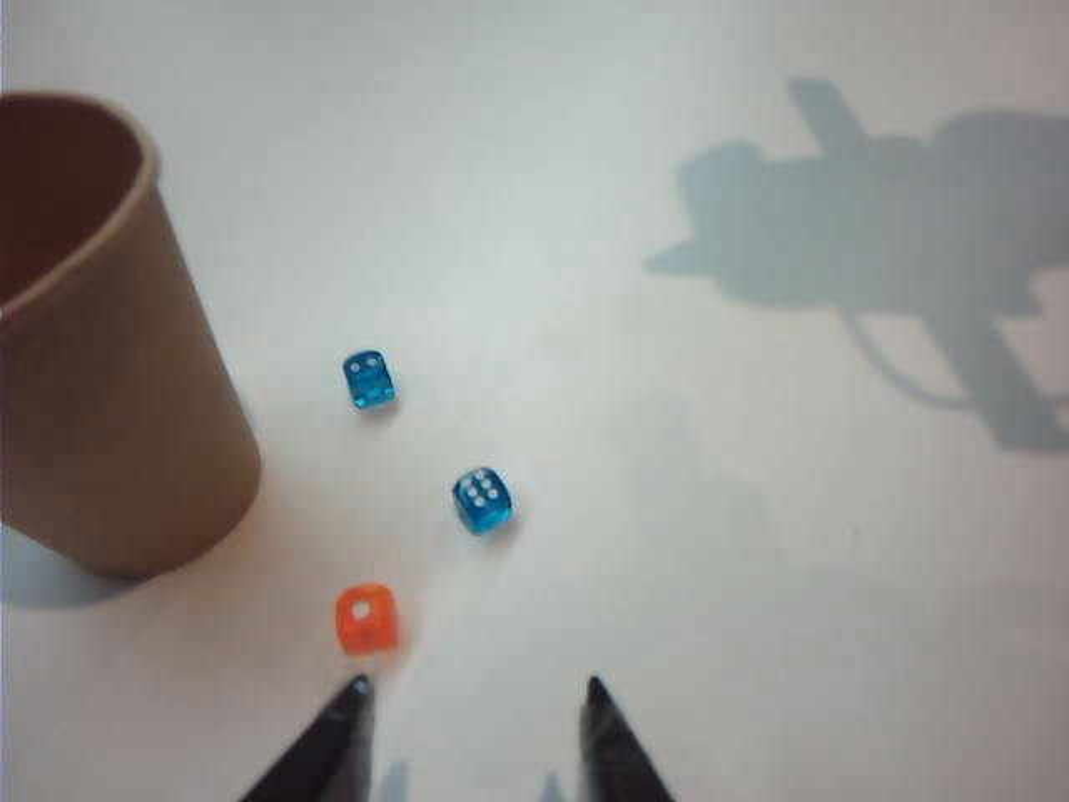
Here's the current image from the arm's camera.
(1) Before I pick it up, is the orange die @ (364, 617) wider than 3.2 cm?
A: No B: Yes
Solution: A
